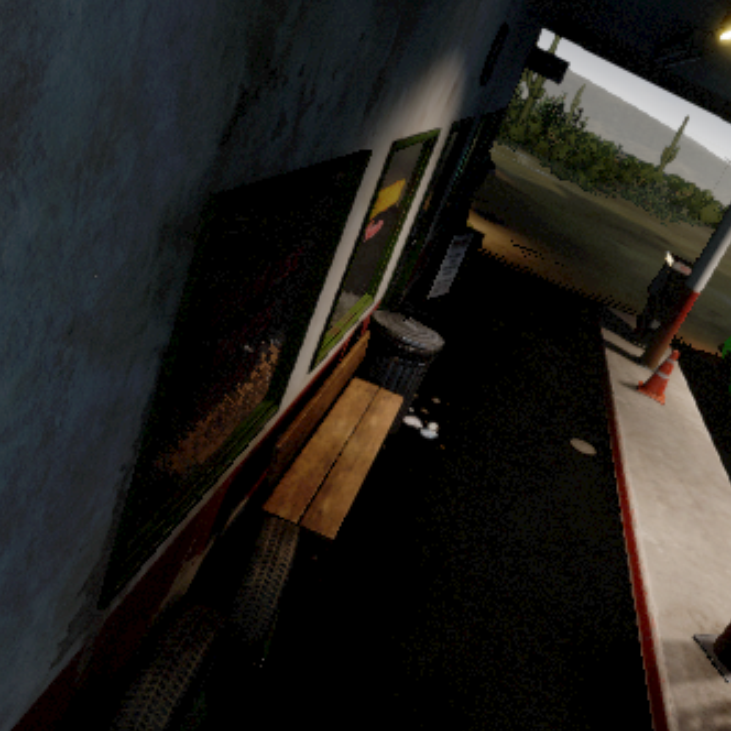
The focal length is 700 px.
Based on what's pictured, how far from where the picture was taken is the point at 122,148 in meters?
1.53

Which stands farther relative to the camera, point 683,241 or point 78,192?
point 683,241

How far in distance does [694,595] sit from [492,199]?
15.4 meters

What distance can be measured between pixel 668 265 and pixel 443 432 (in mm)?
6335

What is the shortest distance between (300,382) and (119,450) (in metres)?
2.49

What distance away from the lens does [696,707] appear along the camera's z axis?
166 inches

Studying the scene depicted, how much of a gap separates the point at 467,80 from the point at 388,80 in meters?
3.01

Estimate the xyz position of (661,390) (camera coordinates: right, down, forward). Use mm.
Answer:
(4107, 345, 9165)

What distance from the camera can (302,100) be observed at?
240 centimetres

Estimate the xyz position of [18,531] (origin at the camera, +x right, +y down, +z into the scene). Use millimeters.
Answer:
(-808, 403, 1860)

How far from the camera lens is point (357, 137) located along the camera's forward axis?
3307 millimetres

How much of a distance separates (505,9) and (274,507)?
495 centimetres

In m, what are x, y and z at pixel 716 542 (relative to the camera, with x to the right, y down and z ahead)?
(3.38, 1.71, 6.24)

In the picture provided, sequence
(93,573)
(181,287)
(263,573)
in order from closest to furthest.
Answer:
(181,287), (93,573), (263,573)

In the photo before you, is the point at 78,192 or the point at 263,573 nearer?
the point at 78,192

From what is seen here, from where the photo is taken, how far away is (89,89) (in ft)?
4.44

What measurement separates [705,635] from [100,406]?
4.76 m

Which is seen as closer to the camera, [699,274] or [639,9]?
[639,9]

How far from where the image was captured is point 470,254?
1107 centimetres

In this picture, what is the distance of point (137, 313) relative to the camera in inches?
76.5

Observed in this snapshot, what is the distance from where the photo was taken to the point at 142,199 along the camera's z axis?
1.70 m

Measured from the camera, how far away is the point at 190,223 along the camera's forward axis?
200 centimetres

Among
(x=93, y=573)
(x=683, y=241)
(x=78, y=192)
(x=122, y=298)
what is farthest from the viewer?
(x=683, y=241)
